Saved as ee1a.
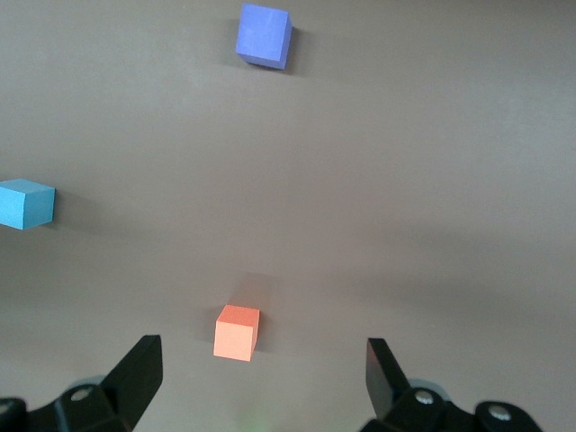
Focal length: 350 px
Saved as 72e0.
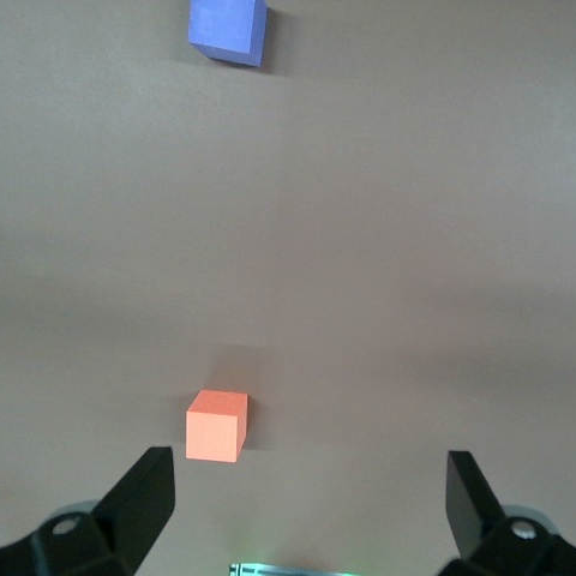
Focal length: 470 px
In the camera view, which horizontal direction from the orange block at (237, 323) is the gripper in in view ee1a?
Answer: Right.
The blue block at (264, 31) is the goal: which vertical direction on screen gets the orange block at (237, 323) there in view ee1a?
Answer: Up.
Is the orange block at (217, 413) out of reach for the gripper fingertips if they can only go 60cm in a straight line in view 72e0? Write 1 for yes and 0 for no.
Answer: 0
